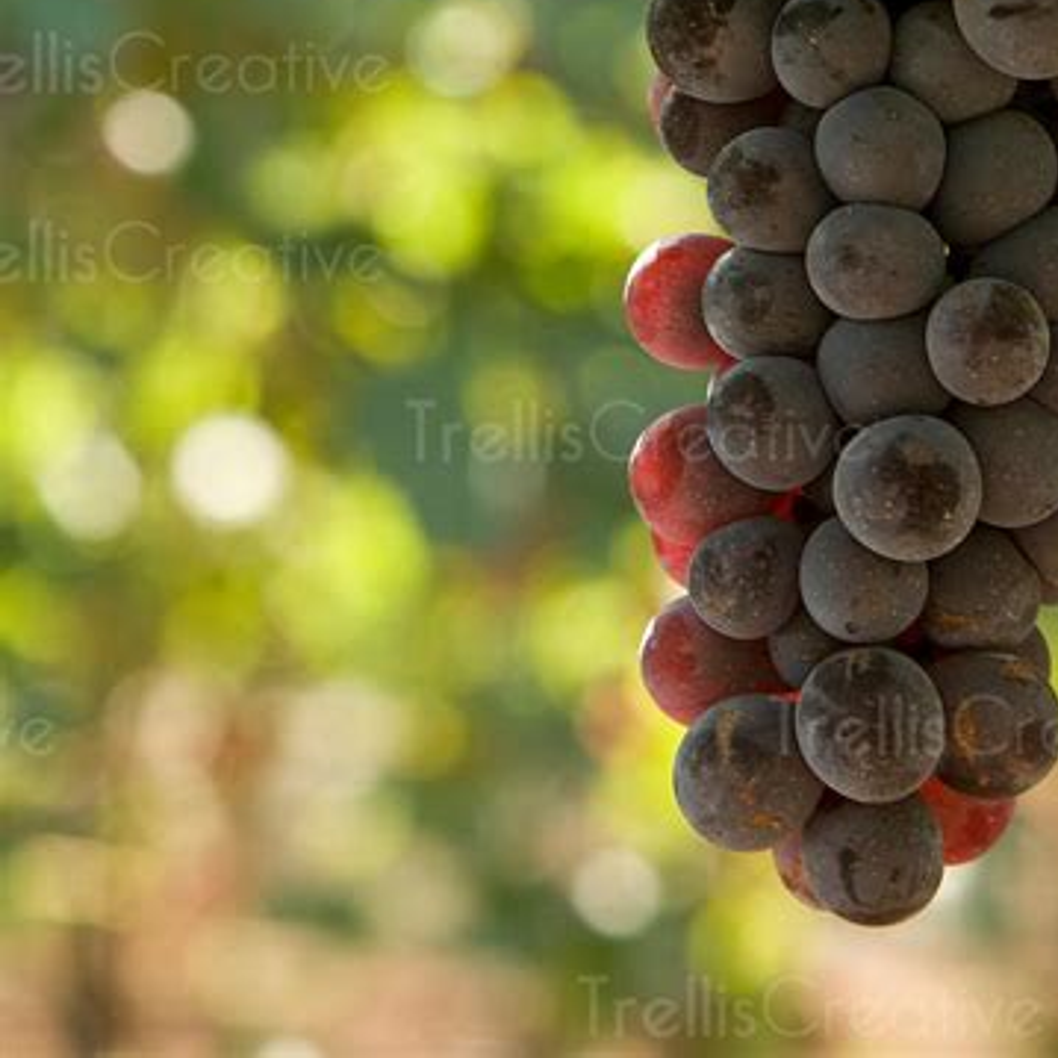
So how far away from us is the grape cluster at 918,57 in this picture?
About 14.9 inches
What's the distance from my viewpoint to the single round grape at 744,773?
About 14.5 inches
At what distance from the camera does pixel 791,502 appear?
About 15.2 inches
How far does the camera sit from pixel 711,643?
About 15.0 inches
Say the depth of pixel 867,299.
About 14.6 inches
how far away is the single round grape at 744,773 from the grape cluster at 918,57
About 2.9 inches
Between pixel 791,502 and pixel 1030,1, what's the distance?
About 2.3 inches
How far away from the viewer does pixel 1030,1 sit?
About 14.6 inches
